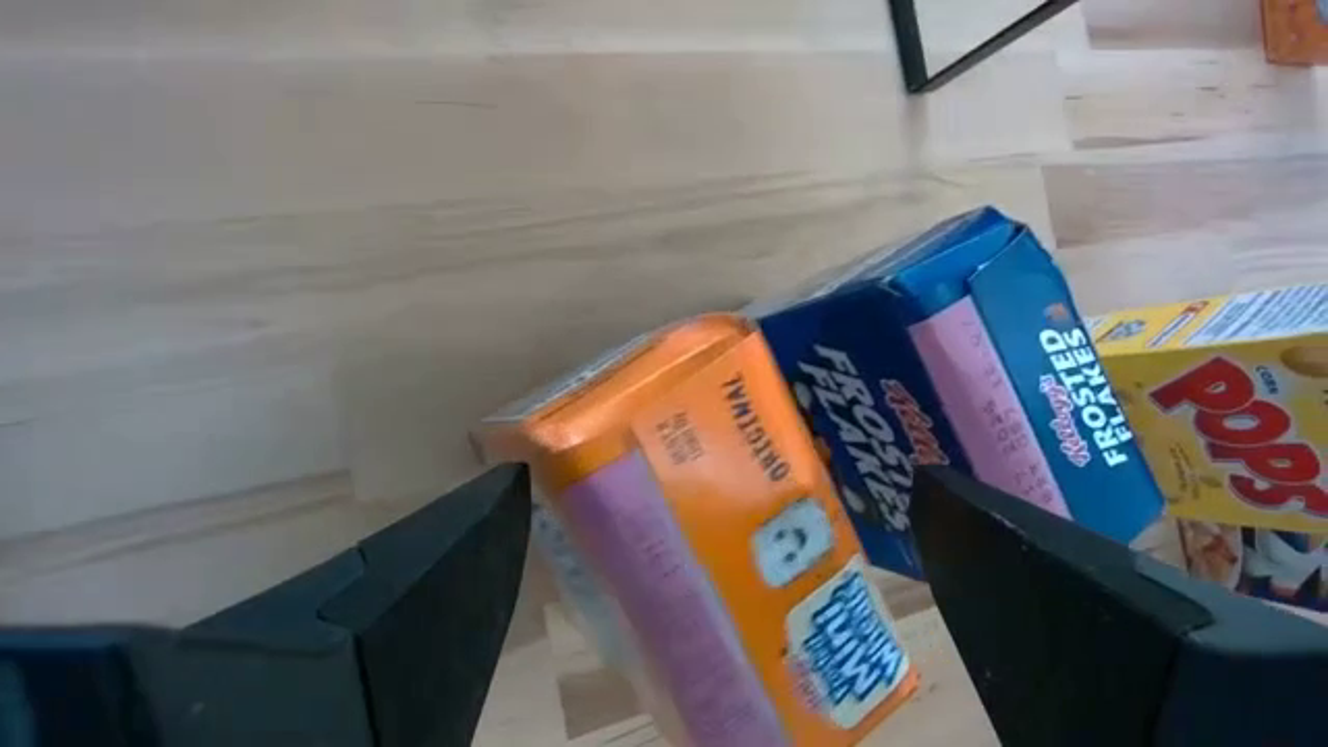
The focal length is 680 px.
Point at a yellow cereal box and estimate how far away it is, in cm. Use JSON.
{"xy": [1214, 362], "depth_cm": 21.4}
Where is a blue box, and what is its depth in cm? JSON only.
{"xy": [934, 343], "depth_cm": 12.1}
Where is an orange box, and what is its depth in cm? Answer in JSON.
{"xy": [660, 438], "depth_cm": 10.4}
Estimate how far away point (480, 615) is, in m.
0.085
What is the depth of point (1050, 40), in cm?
30.3
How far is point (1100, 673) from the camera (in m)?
0.066
